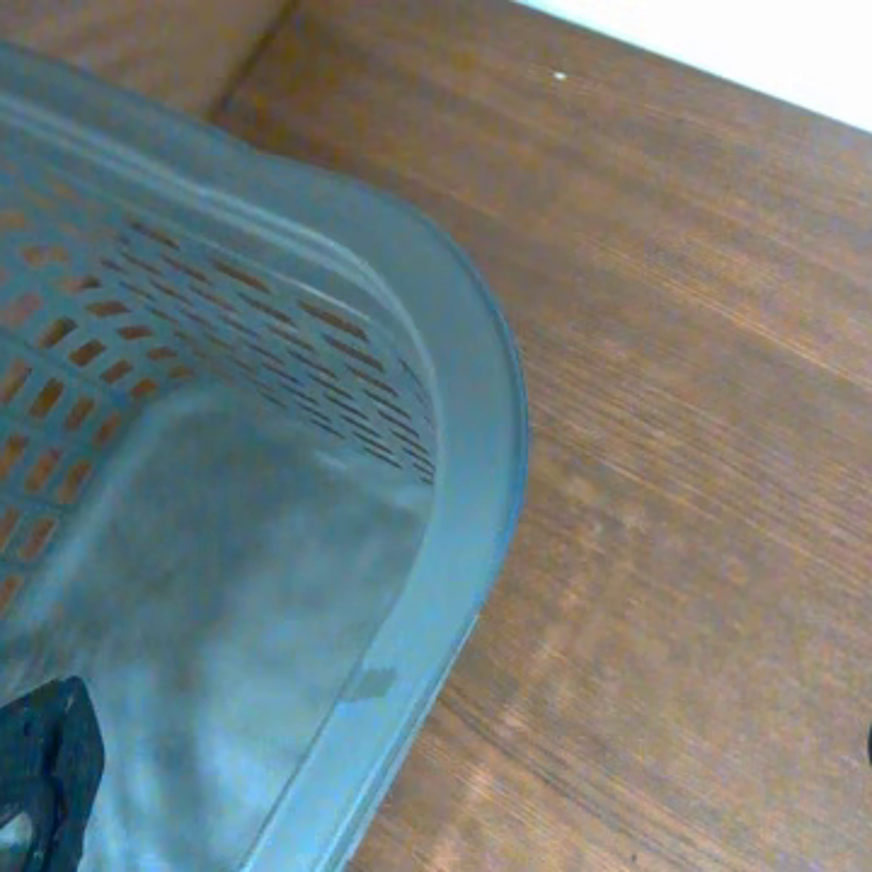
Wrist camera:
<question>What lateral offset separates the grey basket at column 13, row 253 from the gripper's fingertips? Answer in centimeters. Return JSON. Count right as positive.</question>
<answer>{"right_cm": -20.0}</answer>
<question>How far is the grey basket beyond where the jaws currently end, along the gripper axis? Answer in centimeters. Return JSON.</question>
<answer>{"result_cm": 25.6}</answer>
